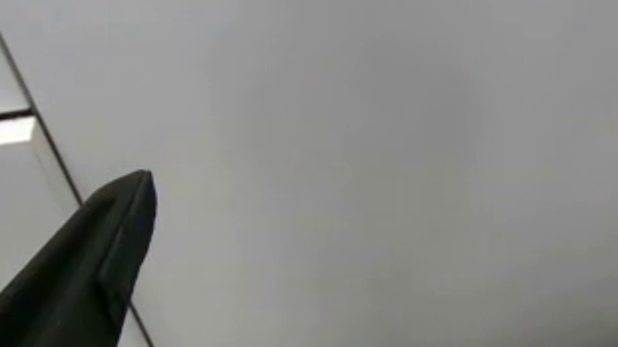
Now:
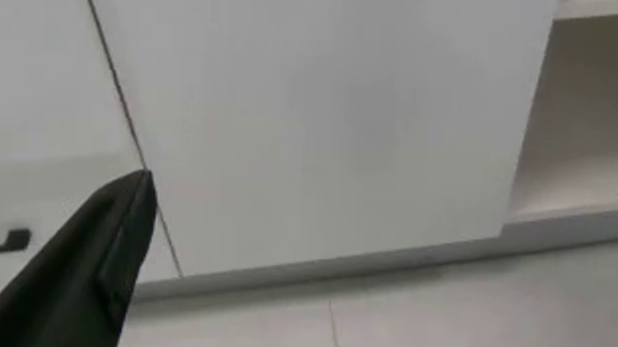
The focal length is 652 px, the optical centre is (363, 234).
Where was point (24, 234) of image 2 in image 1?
out of view
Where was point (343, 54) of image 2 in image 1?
[444, 248]
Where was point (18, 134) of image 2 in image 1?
out of view
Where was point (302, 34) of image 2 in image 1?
[391, 233]
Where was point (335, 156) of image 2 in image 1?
[418, 346]
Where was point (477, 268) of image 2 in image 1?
out of view
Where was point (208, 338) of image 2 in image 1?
out of view
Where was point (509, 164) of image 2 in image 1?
out of view
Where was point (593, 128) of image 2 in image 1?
out of view
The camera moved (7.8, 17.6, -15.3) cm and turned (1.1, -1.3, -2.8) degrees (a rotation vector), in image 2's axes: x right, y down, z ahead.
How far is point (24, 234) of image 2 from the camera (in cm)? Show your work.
Match in image 1: out of view, so can't triangulate
Depth ≈ 65.3 cm
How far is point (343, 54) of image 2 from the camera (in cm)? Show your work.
Match in image 1: (444, 248)
Lens distortion: small
With the camera's turn undone = (444, 248) rotated by (-1.1, 1.3, 2.8) degrees = (458, 265)
Parallax in y = 265 − 54 = 211 px
Pixels from centre = 265 − 234 = 31 px
Depth = (focal length × move down − pixels from centre × move ahead) / parallax = (652 × 17.6 − 31 × (-15.3)) / 211 = (11475.2 − (-474.3)) / 211 = 11949.5 / 211 = 56.6 cm
